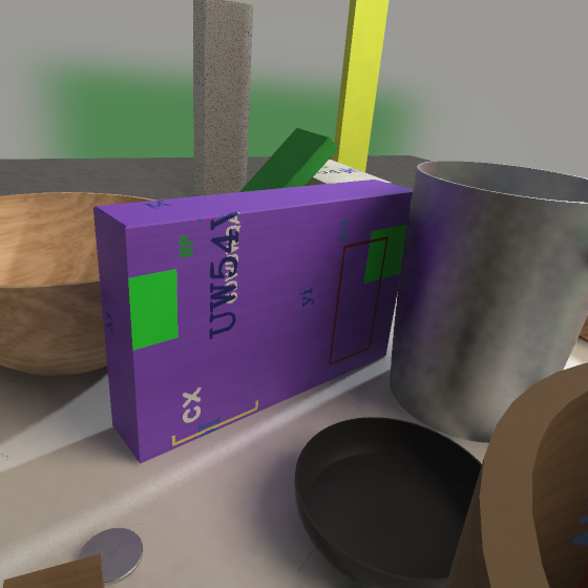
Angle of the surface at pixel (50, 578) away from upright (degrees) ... 90
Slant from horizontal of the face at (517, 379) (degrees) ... 86
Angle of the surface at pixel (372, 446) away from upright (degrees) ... 30
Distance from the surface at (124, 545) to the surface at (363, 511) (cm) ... 9.2
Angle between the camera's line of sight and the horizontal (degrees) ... 24
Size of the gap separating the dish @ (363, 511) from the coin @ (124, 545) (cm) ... 5.8
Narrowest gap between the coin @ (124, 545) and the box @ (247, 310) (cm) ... 3.4
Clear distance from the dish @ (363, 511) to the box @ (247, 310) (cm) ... 4.5
